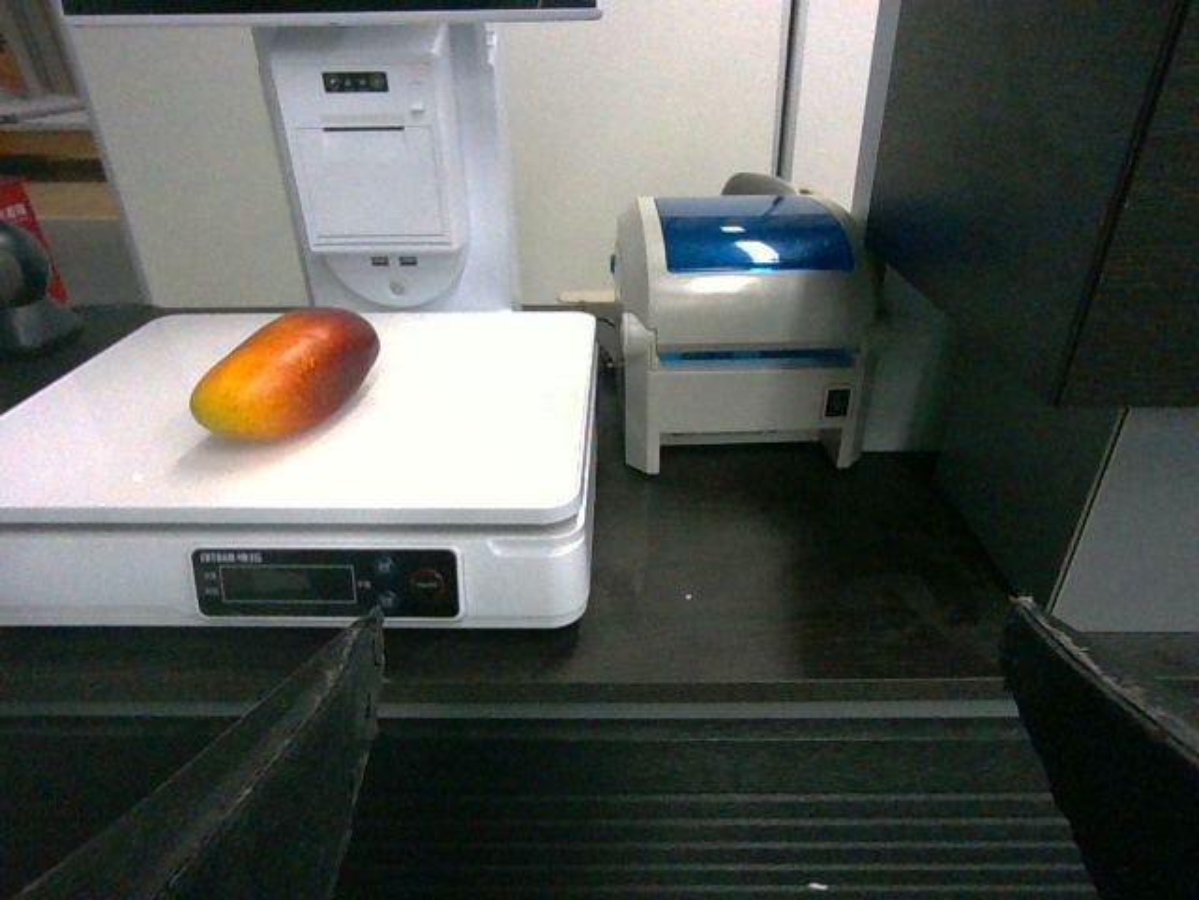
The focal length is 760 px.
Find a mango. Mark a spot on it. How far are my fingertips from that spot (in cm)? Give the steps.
Where the fingertips would meet: pixel (677, 637), depth ≈ 10.1 cm
Mango: pixel (281, 374), depth ≈ 39.4 cm
Forward = object depth − fingertip depth = 39.4 − 10.1 = 29.3 cm
Right of the fingertips ≈ -18.0 cm
Down from the fingertips ≈ -7.1 cm
Straight-line distance = √(forward² + right² + down²) = √(29.3² + (-18.0)² + (-7.1)²) = 35.1 cm
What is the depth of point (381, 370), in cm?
50.5
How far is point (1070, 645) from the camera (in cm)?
8.8
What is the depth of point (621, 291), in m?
0.572
